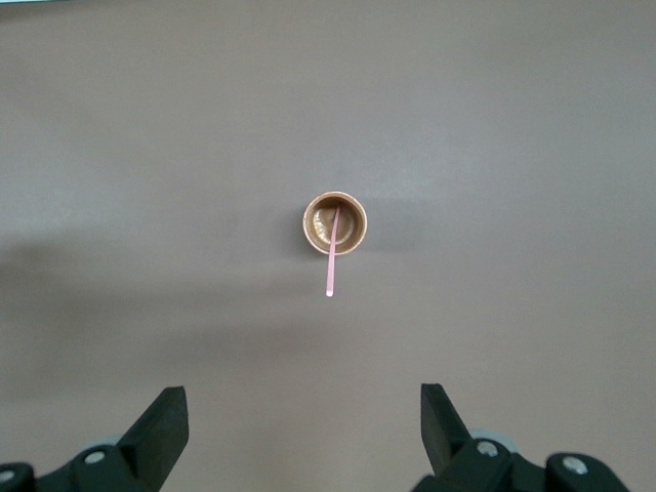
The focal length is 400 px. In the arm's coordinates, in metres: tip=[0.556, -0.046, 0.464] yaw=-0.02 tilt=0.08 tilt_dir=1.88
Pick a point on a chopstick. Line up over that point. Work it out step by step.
Chopstick: pixel (332, 261)
Where the gripper would land: (324, 291)
Gap right in the image ~ 0.008 m
Gap up in the image ~ 0.029 m
Image right, in the arm's axes = (cos(yaw), sin(yaw)) = (cos(-0.02), sin(-0.02)) = (1.000, -0.020)
Image up, in the arm's axes = (-sin(yaw), cos(yaw)) = (0.020, 1.000)
Move = gap right * image right + gap up * image up = 0.008 * (1.000, -0.020) + 0.029 * (0.020, 1.000) = (0.009, 0.029) m
Goal = tip + move = (0.556, -0.046) + (0.009, 0.029) = (0.565, -0.017) m
Distance to move = sqrt(0.009**2 + 0.029**2) = 0.030 m
Lined up to begin with (within 0.02 m)? 0.030 >= 0.02, so no
